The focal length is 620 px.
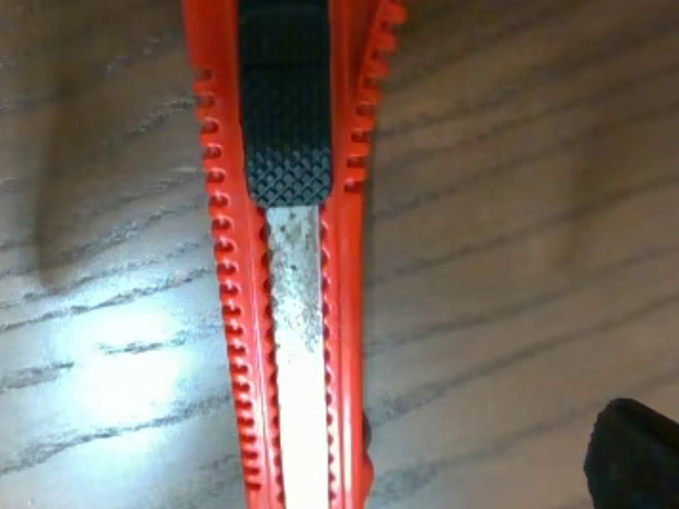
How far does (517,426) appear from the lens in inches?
5.31

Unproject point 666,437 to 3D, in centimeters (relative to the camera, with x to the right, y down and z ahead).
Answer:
(4.3, 2.4, 8.9)

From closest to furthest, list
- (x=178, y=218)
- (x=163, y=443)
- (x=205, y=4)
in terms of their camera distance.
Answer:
(x=205, y=4) < (x=178, y=218) < (x=163, y=443)

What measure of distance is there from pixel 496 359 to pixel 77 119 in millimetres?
91

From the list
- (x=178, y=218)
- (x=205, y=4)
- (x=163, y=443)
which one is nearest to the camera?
(x=205, y=4)

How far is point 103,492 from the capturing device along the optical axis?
0.443ft

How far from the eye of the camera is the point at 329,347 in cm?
11.3

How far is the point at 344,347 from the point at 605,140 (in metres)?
0.057

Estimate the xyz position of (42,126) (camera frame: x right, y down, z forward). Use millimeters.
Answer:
(-51, -22, 100)

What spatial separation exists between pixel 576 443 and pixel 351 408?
2.04 inches

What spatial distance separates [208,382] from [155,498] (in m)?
0.035

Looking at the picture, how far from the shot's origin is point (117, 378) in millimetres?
123

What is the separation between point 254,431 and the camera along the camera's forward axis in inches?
4.71

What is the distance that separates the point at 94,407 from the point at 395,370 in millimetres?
63

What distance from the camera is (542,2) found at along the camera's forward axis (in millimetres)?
100

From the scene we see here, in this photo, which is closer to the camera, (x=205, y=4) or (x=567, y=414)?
(x=205, y=4)

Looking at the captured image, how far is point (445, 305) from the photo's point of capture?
12.2cm

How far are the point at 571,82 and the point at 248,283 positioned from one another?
0.204ft

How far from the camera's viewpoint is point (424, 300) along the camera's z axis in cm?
12.1

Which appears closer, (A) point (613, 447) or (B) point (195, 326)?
(A) point (613, 447)

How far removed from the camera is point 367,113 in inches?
3.81

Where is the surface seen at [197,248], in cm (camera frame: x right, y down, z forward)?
(-2.6, -0.1, 11.2)
